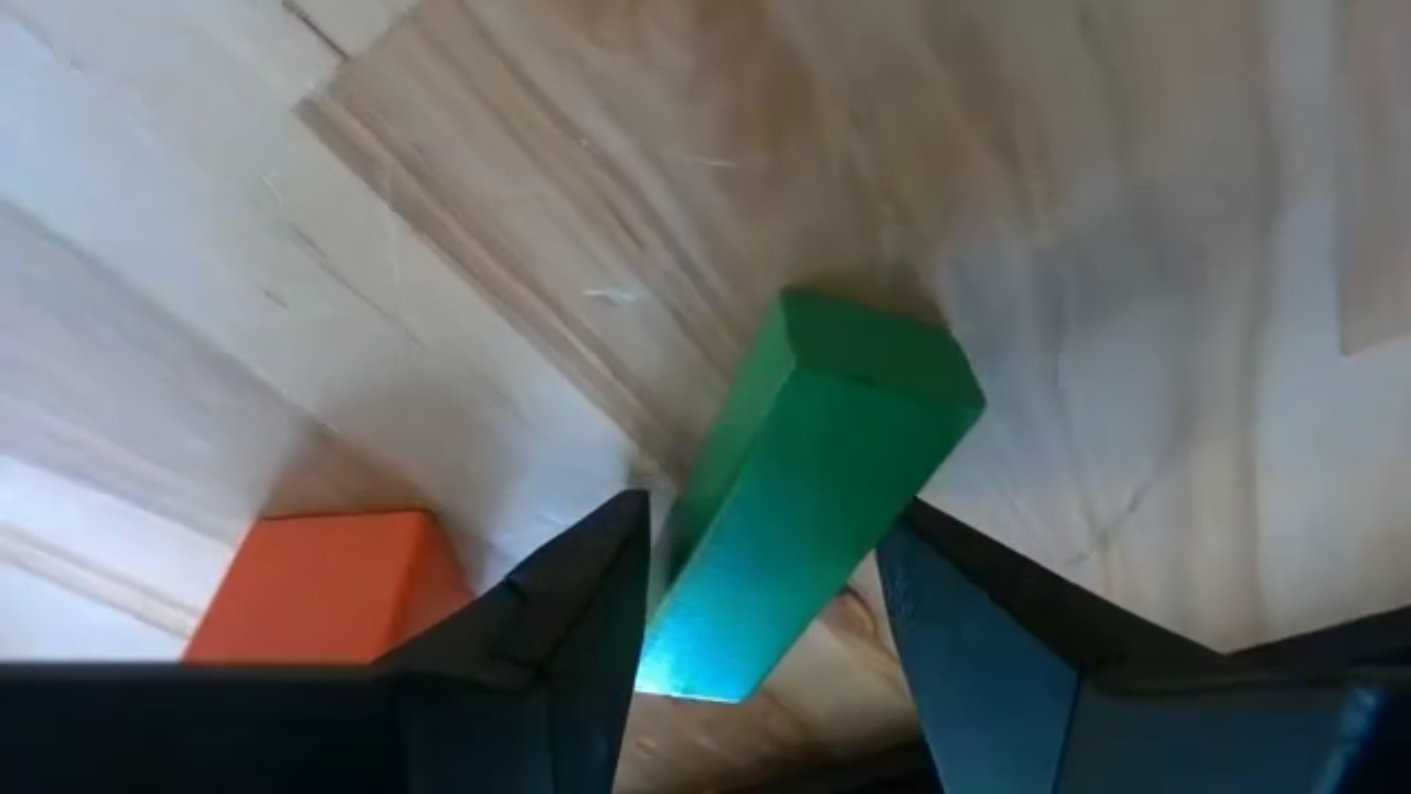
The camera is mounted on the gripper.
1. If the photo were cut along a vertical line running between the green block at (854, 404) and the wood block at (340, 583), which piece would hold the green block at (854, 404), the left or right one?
right
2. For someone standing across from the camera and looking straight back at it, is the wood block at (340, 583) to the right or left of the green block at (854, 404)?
right
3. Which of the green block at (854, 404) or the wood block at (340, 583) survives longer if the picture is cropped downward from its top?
the wood block
